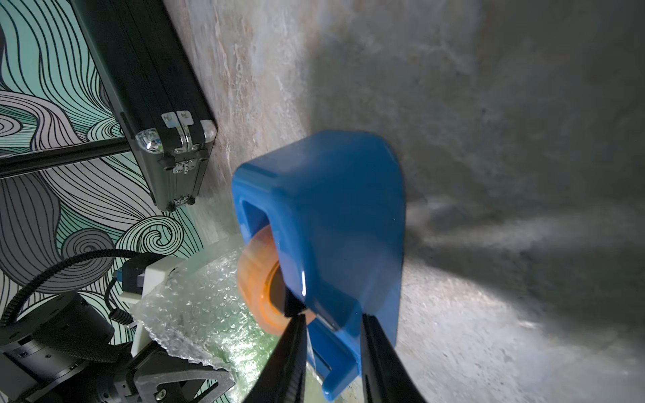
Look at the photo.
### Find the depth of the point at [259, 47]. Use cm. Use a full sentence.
The point at [259, 47] lies at roughly 13.0 cm from the camera.

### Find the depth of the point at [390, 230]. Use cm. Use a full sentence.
The point at [390, 230] lies at roughly 9.2 cm from the camera.

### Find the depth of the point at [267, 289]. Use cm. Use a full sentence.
The point at [267, 289] lies at roughly 9.1 cm from the camera.

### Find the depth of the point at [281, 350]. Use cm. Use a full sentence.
The point at [281, 350] lies at roughly 7.4 cm from the camera.

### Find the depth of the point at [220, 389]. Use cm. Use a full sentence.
The point at [220, 389] lies at roughly 20.1 cm from the camera.

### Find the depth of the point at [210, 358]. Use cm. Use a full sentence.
The point at [210, 358] lies at roughly 18.7 cm from the camera.

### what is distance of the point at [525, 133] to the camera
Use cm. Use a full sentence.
The distance between the camera and the point at [525, 133] comes out to 6.0 cm.

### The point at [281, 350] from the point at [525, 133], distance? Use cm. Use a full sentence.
Taking depth into account, the point at [281, 350] and the point at [525, 133] are 9.4 cm apart.

